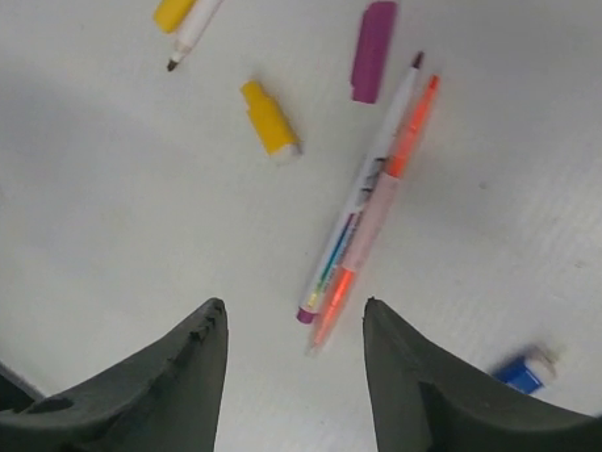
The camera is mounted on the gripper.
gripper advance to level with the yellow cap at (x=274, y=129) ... 4.4 in.
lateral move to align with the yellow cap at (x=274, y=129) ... 0.4 in left.
